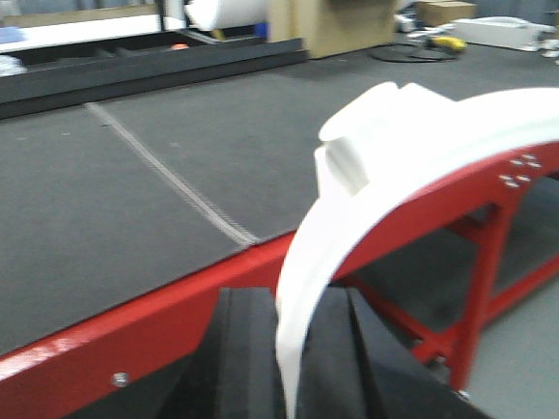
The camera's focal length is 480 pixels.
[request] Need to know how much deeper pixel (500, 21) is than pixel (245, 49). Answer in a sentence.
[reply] The distance from the camera to pixel (500, 21) exceeds that to pixel (245, 49) by 41 centimeters.
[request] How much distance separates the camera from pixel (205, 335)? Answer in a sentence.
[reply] In this image, the depth of pixel (205, 335) is roughly 10 centimeters.
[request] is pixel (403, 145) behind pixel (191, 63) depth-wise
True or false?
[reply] false
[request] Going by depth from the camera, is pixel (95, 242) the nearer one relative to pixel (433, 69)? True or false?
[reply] true
